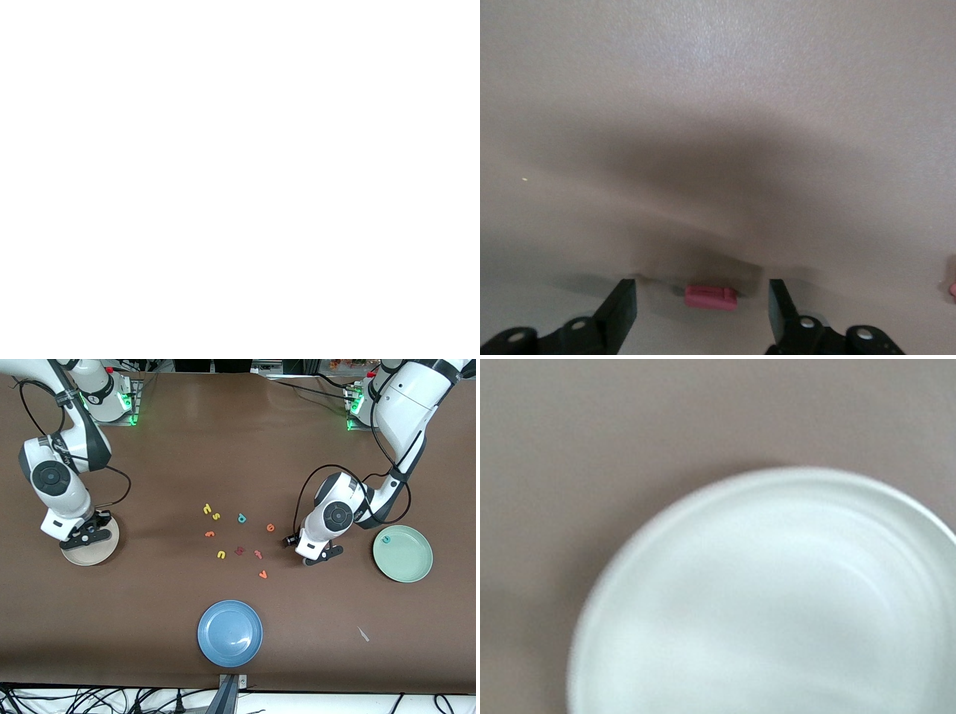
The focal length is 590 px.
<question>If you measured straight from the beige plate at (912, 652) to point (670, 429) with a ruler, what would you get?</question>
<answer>The distance is about 159 mm.</answer>
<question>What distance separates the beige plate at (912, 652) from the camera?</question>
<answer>Around 284 mm.</answer>
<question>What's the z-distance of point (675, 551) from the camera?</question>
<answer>The depth is 257 mm.</answer>
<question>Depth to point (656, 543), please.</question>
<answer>Roughly 247 mm from the viewpoint.</answer>
